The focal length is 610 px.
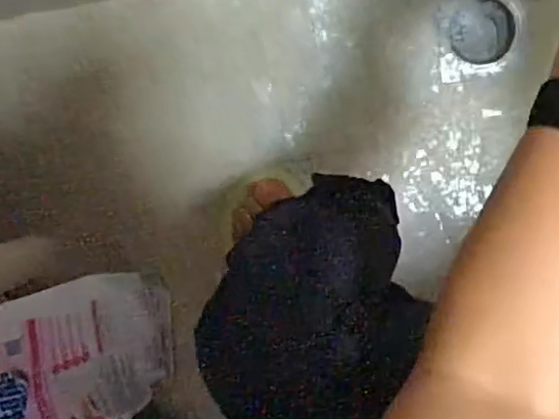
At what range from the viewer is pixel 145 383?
0.700m

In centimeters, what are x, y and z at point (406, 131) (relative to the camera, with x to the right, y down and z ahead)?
(14.3, -8.8, 68.1)

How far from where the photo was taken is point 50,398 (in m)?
0.593

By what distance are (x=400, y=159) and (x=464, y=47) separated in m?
0.143

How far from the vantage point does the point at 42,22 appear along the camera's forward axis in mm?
630

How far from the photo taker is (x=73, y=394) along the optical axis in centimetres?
61.7

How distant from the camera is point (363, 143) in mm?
687

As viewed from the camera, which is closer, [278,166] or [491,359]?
[491,359]

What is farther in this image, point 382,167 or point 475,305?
point 382,167

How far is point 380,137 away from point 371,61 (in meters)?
0.084

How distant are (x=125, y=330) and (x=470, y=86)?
0.469 meters

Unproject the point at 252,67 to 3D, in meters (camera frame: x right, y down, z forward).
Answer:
(-0.029, -0.158, 0.687)

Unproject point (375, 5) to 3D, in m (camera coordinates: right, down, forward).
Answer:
(0.105, -0.221, 0.662)

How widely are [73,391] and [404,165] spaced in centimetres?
42.3

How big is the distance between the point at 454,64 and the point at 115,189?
405mm

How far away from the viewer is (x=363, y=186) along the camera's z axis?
49.1cm

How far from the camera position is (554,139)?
0.265m

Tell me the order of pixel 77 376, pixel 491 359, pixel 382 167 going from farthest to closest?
pixel 382 167
pixel 77 376
pixel 491 359

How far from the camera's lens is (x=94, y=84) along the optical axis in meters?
0.686

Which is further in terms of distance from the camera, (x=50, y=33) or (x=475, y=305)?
(x=50, y=33)

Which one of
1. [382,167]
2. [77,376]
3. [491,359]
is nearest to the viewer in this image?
[491,359]

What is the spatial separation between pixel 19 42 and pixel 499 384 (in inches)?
22.32

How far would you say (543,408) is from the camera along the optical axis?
0.784ft
